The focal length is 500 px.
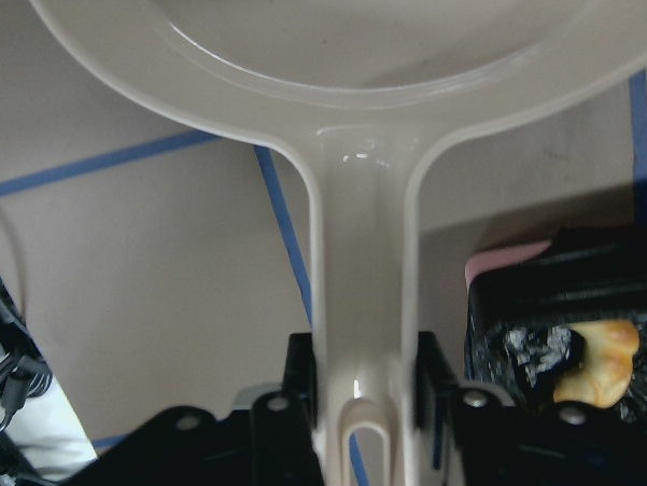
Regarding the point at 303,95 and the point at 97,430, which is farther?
the point at 97,430

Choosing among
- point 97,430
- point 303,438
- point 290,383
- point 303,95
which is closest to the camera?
point 303,438

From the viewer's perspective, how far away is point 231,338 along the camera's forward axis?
1.332ft

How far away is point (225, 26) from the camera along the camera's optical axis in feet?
0.598

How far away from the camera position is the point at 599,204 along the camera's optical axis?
1.100 ft

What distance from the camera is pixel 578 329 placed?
0.308m

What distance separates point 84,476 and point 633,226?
354 millimetres

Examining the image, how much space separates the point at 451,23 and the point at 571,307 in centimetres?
19.9

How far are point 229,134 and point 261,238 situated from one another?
8.95 inches

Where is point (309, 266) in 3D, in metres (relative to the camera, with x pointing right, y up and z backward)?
(-0.010, -0.018, -0.374)

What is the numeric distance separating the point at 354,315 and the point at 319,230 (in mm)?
27

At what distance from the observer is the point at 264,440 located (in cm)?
9.5

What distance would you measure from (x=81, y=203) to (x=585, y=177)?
1.154ft

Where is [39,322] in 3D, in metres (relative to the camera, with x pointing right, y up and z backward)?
(-0.235, -0.066, -0.418)

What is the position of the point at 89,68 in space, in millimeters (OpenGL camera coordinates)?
(-63, 47, -135)

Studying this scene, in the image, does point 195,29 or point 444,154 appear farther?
point 444,154

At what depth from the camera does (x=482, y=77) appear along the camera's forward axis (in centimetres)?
17.4

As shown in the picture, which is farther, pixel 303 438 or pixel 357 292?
pixel 357 292

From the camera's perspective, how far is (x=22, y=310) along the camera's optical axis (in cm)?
41.5

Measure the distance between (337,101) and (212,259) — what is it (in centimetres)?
22.8

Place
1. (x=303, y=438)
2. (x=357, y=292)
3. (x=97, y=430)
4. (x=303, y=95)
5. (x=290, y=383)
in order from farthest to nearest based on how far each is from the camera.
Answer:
(x=97, y=430)
(x=303, y=95)
(x=357, y=292)
(x=290, y=383)
(x=303, y=438)

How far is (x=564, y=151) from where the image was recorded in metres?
0.324

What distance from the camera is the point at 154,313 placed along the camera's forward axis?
1.324 feet
